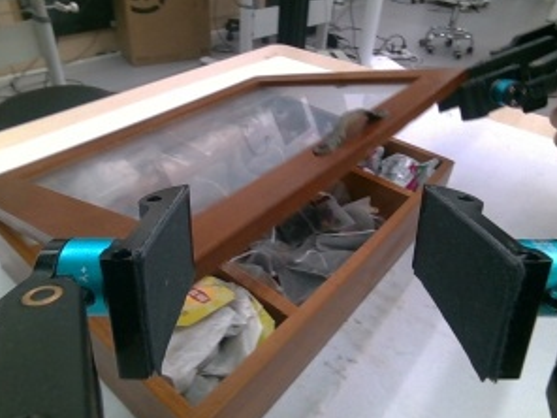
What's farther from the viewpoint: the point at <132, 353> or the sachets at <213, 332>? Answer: The sachets at <213, 332>.
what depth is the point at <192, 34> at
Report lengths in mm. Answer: About 2624 mm.
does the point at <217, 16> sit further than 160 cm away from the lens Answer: Yes.
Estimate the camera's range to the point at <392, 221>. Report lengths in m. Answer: About 0.243 m.
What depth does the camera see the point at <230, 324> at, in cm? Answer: About 17.9 cm.
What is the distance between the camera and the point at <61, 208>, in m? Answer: About 0.198 m.
